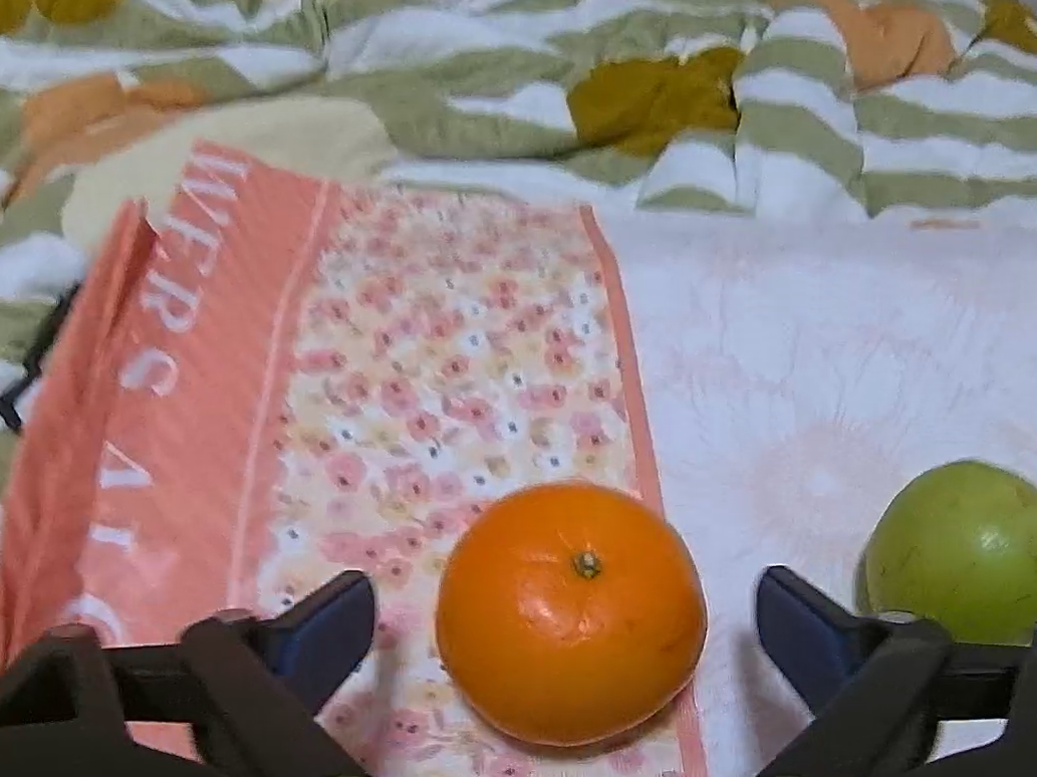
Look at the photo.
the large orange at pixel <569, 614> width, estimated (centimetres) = 5.8
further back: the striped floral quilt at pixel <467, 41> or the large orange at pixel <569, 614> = striped floral quilt
